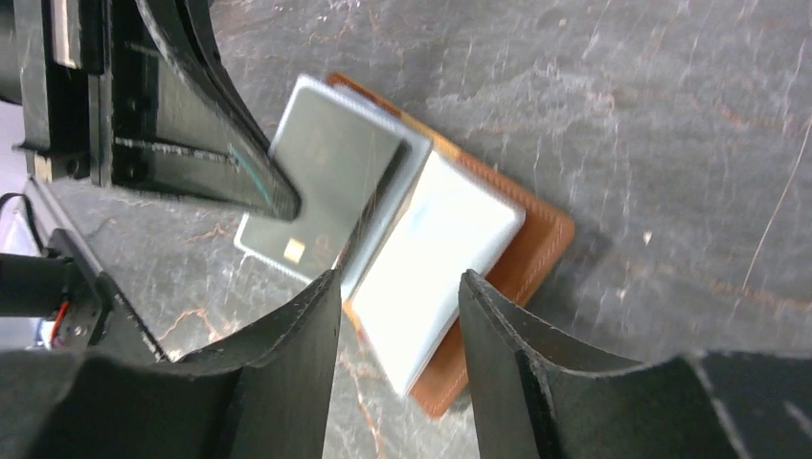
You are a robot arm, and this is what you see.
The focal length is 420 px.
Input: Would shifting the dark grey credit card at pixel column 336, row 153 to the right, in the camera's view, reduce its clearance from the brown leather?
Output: yes
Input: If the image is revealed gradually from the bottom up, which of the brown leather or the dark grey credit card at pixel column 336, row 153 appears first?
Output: the brown leather
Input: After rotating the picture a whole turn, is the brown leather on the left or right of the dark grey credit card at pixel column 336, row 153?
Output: right
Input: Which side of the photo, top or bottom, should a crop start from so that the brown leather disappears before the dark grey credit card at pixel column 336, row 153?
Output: bottom
